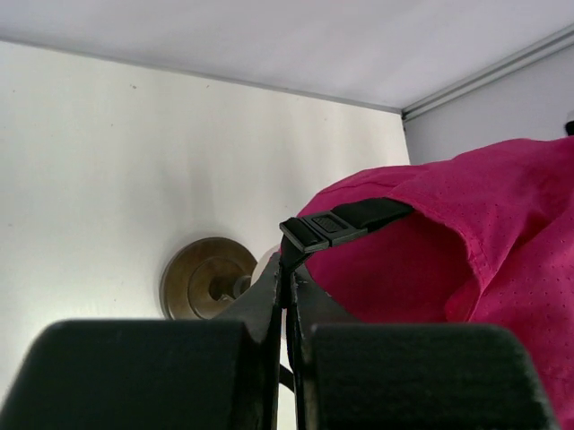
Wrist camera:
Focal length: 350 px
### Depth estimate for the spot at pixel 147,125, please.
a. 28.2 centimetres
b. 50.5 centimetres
b

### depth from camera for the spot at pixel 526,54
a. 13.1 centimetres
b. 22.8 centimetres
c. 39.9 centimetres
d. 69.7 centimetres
d

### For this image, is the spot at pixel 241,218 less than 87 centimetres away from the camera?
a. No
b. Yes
b

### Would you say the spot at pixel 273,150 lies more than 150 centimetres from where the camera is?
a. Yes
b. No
b

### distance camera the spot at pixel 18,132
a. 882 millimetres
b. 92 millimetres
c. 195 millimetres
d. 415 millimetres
d

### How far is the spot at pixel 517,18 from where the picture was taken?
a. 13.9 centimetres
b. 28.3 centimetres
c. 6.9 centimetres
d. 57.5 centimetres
d

